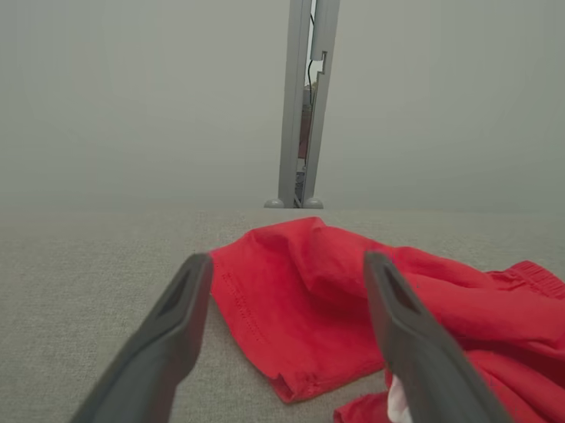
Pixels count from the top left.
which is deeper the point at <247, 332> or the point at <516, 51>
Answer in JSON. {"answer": "point at <516, 51>"}
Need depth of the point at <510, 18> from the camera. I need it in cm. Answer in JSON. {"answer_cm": 59.3}
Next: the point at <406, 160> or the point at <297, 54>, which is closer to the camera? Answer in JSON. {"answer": "point at <297, 54>"}
